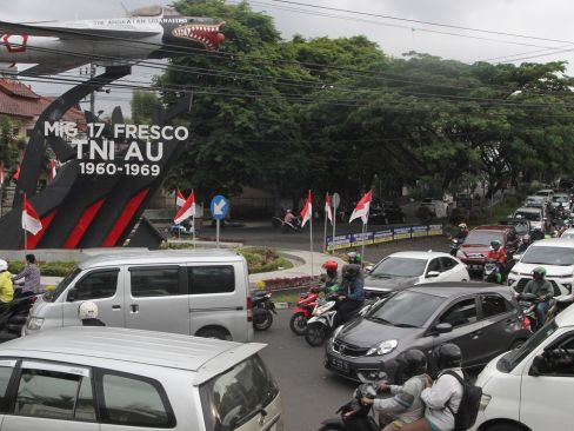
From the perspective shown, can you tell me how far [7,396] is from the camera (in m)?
4.98

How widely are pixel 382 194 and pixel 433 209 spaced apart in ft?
56.4

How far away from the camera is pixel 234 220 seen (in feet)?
170

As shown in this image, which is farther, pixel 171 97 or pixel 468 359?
pixel 171 97

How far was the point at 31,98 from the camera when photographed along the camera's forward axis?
56.8 meters

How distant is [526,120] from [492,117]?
8.30 ft

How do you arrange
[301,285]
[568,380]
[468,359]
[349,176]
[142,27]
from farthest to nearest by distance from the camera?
[349,176] > [142,27] > [301,285] > [468,359] > [568,380]

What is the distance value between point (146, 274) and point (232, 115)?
2998 centimetres

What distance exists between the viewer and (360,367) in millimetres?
9316

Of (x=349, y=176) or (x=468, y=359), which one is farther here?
(x=349, y=176)

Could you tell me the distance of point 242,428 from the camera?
4.85 m

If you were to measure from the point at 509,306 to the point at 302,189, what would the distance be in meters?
37.2

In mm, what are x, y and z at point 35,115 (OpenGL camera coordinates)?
(-21925, 8687, -54951)

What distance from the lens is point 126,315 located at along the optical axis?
10.5 metres

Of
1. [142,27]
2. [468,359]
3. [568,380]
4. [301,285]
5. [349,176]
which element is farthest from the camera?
[349,176]

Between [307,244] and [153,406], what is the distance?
29374mm

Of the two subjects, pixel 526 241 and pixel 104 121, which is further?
pixel 526 241

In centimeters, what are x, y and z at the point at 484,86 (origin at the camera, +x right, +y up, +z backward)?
(1153, 756, -3836)

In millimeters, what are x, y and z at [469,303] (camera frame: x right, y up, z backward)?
(2889, -1387, -10342)

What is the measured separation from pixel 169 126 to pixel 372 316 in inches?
547

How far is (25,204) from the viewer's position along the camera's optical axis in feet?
61.1

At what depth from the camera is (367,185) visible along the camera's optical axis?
52226mm

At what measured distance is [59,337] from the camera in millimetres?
5514
